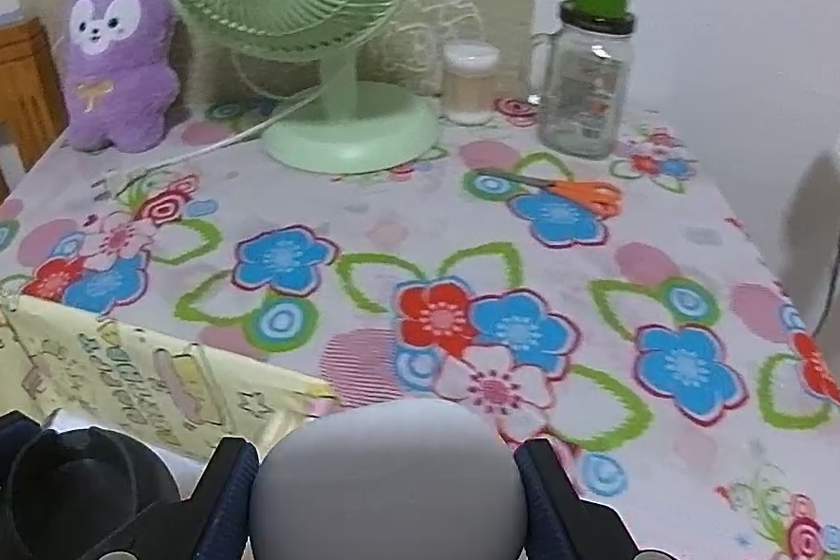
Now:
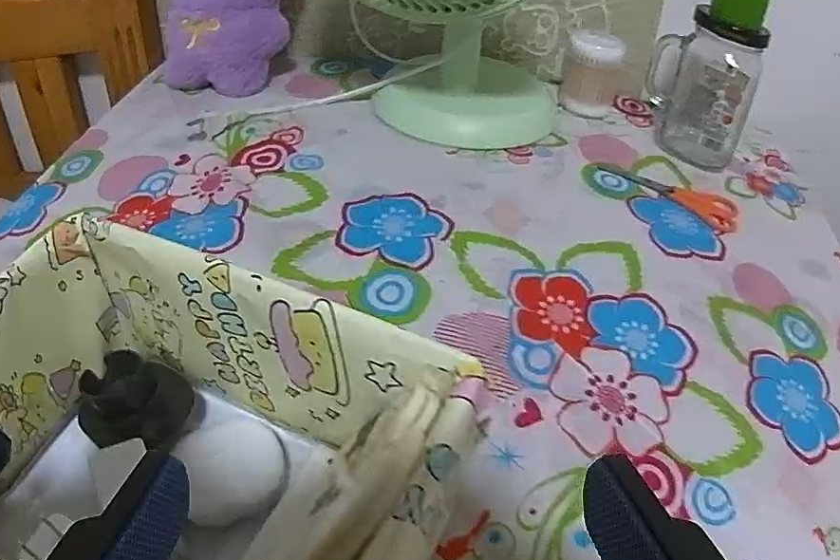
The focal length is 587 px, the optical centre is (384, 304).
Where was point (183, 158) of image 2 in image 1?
[91, 219]
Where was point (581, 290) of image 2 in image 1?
[462, 294]
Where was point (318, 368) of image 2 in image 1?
[203, 404]
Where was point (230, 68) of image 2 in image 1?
[127, 126]
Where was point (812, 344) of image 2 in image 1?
[703, 311]
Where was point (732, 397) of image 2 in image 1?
[618, 373]
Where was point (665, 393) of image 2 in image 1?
[549, 379]
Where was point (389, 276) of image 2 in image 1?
[280, 306]
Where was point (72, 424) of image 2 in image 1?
hidden
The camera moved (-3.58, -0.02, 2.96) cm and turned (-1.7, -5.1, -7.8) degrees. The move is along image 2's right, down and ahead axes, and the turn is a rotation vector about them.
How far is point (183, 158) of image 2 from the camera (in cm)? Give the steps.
Same point in image 1: (91, 219)
Lens distortion: too large to triangulate
Depth by eye ~ 45.6 cm
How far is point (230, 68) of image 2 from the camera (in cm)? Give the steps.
Same point in image 1: (127, 126)
Lens distortion: too large to triangulate
Depth by eye ~ 51.8 cm
